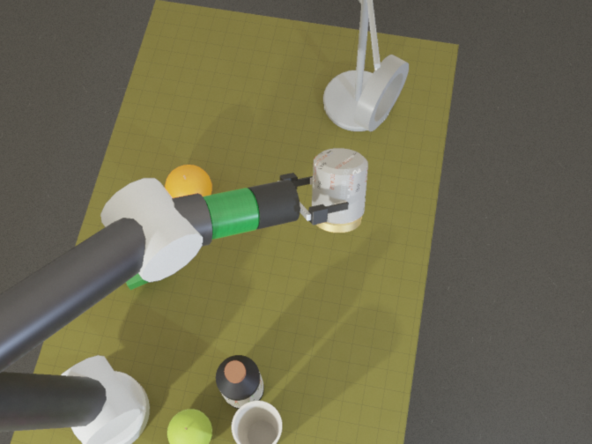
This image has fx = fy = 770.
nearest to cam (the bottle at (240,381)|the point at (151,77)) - the bottle at (240,381)
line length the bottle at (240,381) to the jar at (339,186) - 0.32 m
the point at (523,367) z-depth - 2.15 m
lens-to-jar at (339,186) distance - 1.05 m
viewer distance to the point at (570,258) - 2.27 m
